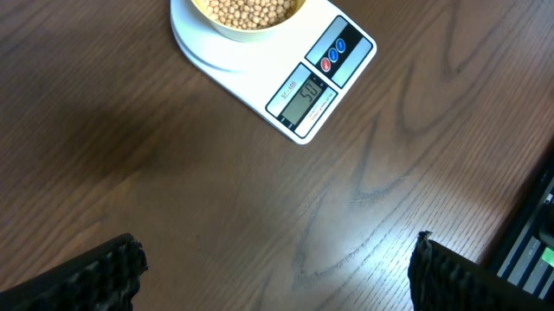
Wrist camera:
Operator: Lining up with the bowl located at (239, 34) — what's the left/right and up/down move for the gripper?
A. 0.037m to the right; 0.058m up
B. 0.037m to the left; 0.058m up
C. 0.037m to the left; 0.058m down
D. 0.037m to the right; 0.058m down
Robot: B
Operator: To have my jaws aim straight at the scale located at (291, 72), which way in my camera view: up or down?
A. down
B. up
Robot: B
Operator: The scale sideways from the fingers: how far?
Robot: 0.013m to the right
